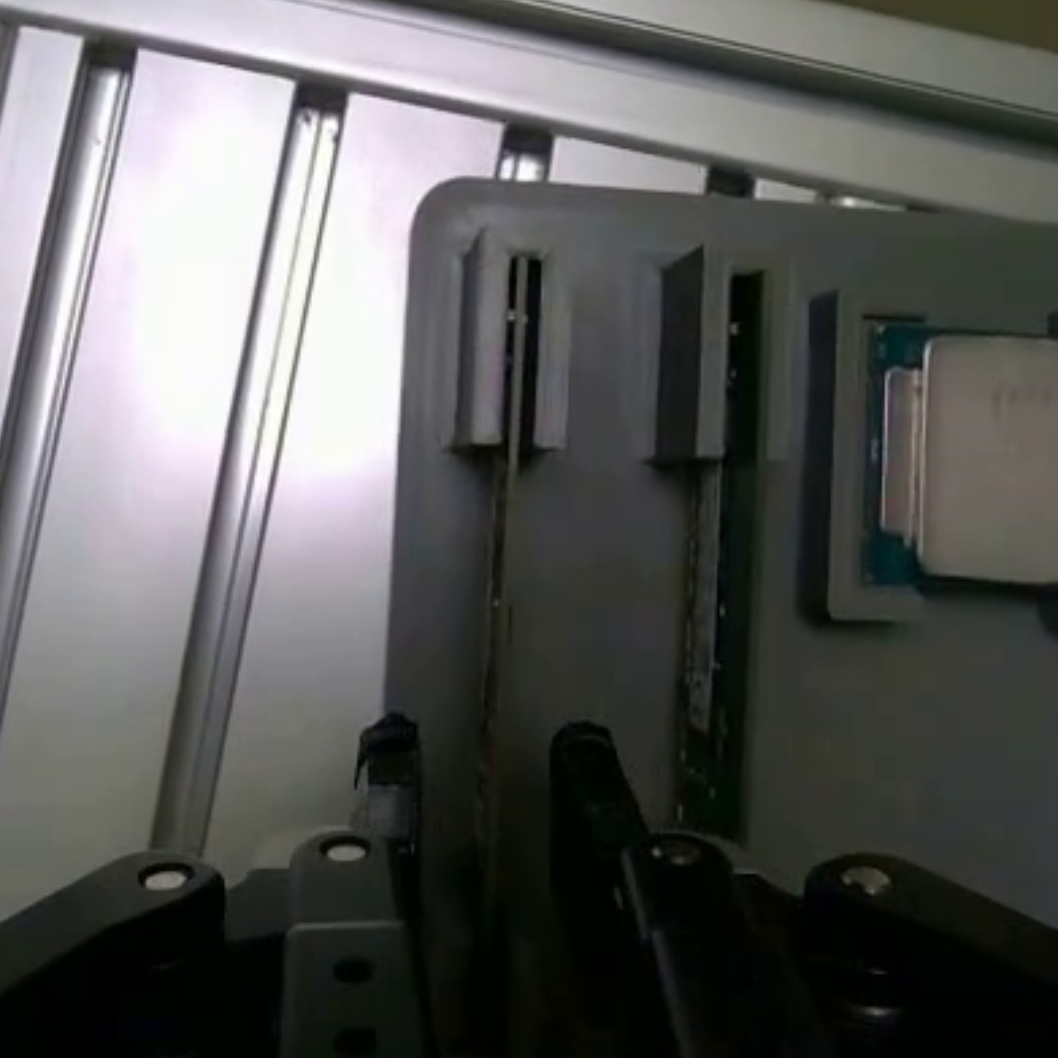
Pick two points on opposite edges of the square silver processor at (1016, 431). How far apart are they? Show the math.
True size ≈ 4.2 cm
Endpoints: (1012, 583), (1020, 339)
Size in the image = √((1020 − 1012)² + (583 − 339)²) = 244 px
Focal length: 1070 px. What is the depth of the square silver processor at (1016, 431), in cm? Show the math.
Depth = focal length × true size ÷ size in the image = 1070 × 4.2 ÷ 244 = 18.4 cm
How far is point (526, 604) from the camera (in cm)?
18.6
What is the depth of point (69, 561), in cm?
19.0
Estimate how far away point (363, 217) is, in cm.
19.5
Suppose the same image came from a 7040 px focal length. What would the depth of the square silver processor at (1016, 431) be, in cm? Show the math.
Depth = focal length × true size ÷ size in the image = 7040 × 4.2 ÷ 244 = 121.2 cm
